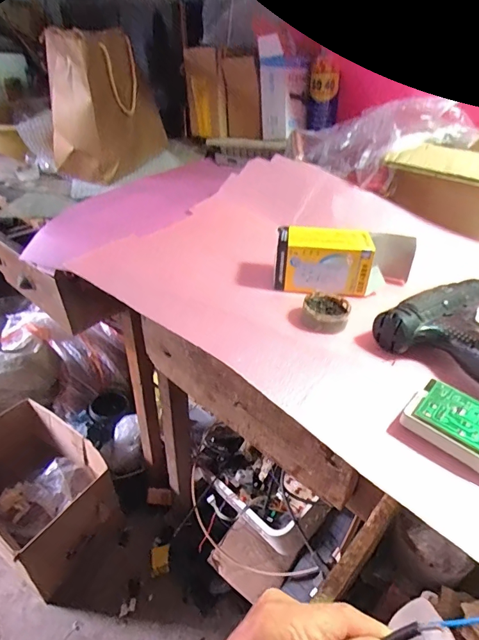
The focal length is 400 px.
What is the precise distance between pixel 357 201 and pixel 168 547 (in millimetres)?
907

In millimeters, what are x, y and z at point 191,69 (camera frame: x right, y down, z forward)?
(-113, -593, 948)

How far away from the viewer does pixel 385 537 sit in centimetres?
43.5

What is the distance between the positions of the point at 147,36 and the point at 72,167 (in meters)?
0.393

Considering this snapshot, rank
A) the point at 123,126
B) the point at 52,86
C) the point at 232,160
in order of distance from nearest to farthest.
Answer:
the point at 52,86 → the point at 123,126 → the point at 232,160

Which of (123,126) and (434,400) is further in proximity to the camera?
(123,126)

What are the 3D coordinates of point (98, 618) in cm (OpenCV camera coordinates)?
(-32.3, 68.2, 91.5)

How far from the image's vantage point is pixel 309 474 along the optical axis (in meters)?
0.511

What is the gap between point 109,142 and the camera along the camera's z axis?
86.3cm

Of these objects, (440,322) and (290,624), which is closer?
(290,624)

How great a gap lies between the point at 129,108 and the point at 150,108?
137 mm

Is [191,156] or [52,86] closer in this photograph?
[52,86]

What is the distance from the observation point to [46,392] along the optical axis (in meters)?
1.289

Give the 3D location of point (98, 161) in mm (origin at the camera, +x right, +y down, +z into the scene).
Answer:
(-302, -337, 854)

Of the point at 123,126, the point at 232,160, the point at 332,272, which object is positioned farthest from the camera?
the point at 232,160

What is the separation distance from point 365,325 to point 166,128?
84.9 centimetres

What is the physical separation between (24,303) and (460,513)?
4.462 ft

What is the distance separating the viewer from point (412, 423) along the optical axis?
343 millimetres

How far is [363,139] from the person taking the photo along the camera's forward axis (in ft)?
2.156

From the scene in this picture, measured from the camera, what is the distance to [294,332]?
452mm

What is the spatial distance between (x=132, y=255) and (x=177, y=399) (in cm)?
37.8

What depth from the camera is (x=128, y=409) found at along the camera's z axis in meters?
1.186

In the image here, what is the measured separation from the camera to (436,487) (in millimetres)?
312
